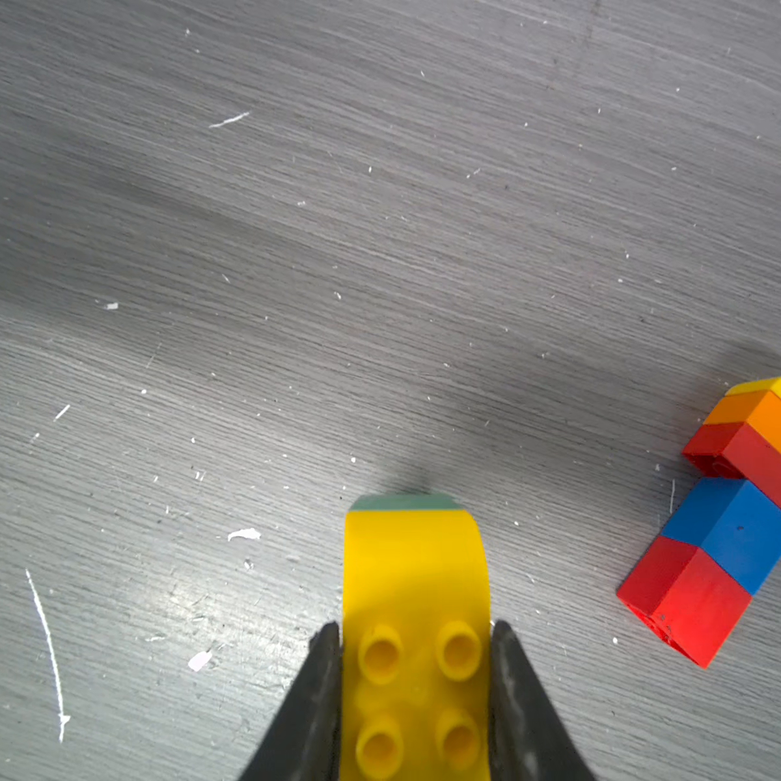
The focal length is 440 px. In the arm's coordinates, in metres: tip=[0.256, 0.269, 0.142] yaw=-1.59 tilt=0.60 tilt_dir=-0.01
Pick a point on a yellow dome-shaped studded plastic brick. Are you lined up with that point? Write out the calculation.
Yellow dome-shaped studded plastic brick: pixel (411, 561)
Going straight down, the gripper lands at: (424, 643)
Error right in the image ≈ -0.003 m
Error up in the image ≈ 0.016 m
Image right, in the arm's axes = (cos(yaw), sin(yaw)) = (cos(-1.59), sin(-1.59)) = (-0.019, -1.000)
Image up, in the arm's axes = (-sin(yaw), cos(yaw)) = (1.000, -0.019)
Move = error right × image right + error up × image up = -0.003 × (-0.019, -1.000) + 0.016 × (1.000, -0.019) = (0.016, 0.003) m
Target = tip + move = (0.256, 0.269) + (0.016, 0.003) = (0.272, 0.272) m
Distance to move = √(0.016² + 0.003²) = 0.016 m
Lined up (within 0.02 m)? 0.016 < 0.02, so yes
